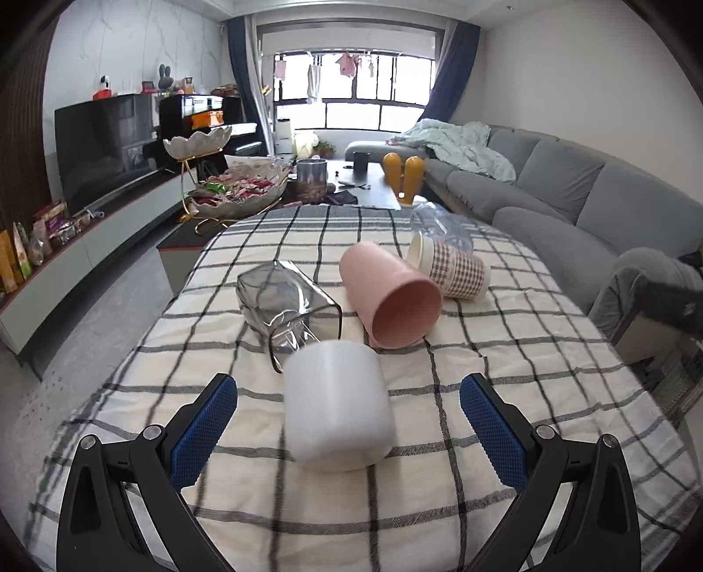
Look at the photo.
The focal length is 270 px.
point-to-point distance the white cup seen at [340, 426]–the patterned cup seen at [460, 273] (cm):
21.6
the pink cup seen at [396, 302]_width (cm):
6.4
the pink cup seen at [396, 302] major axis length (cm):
11.5
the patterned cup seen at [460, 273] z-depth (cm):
27.4
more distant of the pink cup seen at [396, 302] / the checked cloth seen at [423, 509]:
pink cup
